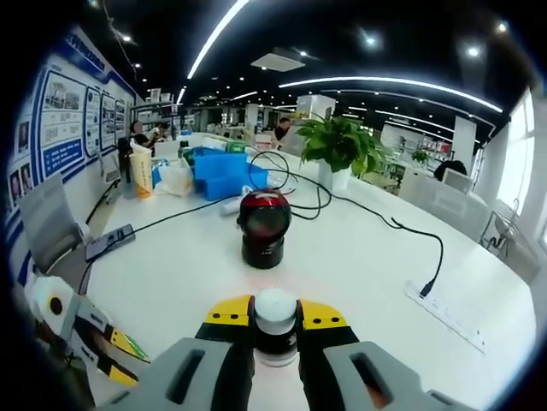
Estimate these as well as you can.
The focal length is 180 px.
Input: Between the spot at pixel (348,318) and the spot at pixel (412,181), how much farther out is the latter?
Output: Roughly 2015 mm farther from the camera.
Input: Is it the case that the spot at pixel (391,111) is closer to the camera than the spot at pixel (430,268)?
Output: nope
Input: The spot at pixel (250,68) — depth?
Output: The depth is 3519 mm.
Input: What's the straight distance from the spot at pixel (275,181) over to the spot at pixel (250,68)?
Output: I get 4588 mm.
